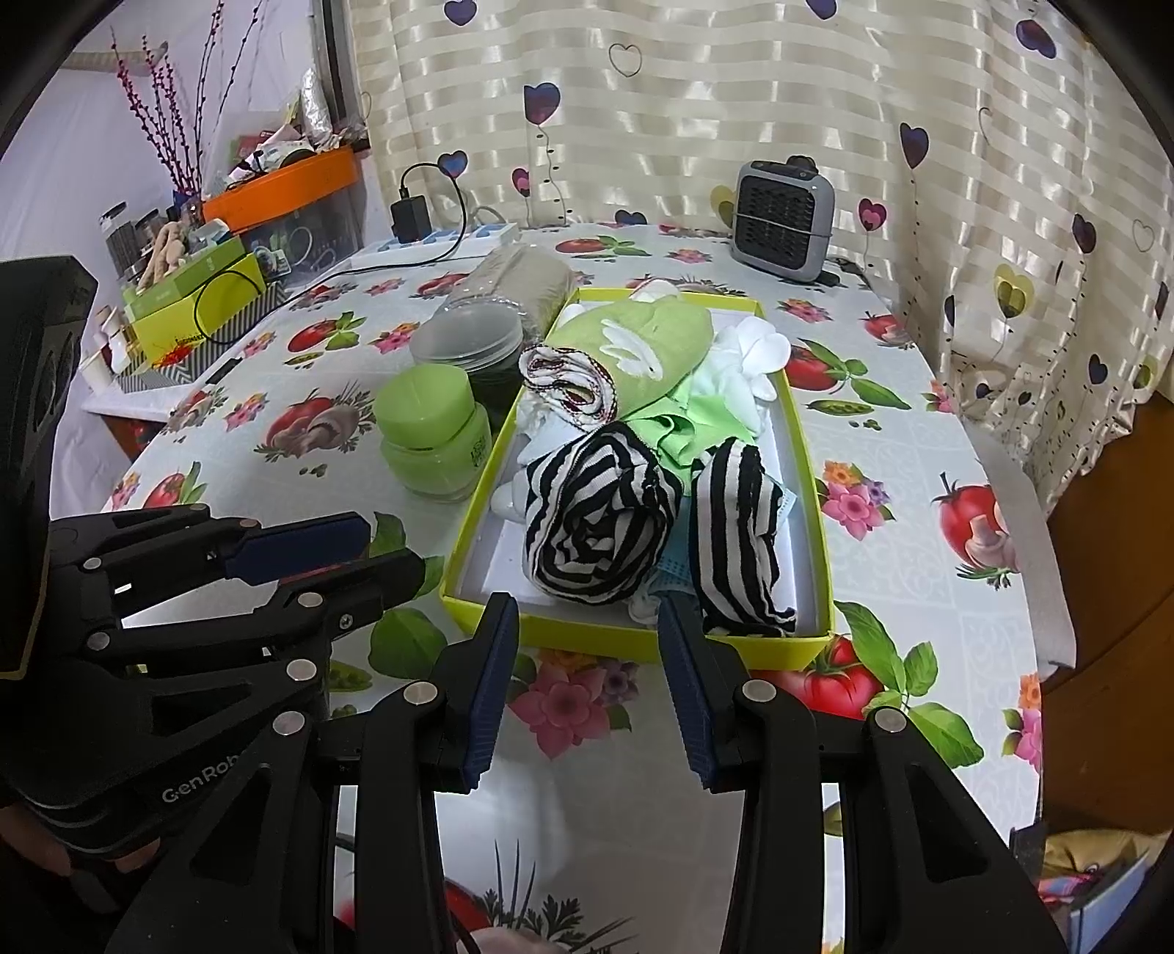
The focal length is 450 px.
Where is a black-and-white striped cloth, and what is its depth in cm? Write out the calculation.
Location: (601, 501)
Endpoints: (601, 603), (606, 425)
Apparent size = √((606 − 601)² + (603 − 425)²) = 178 px
Physical size ≈ 7.0 cm
Distance = focal length × physical size / apparent size = 450 × 7.0 / 178 = 17.7 cm
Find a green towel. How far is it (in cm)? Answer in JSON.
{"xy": [617, 356], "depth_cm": 18.8}
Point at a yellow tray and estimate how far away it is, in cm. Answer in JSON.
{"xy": [572, 630], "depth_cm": 16.4}
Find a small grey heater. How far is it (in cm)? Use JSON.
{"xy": [784, 203], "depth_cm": 37.8}
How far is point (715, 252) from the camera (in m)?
0.504
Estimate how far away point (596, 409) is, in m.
0.187
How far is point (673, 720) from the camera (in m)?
0.158
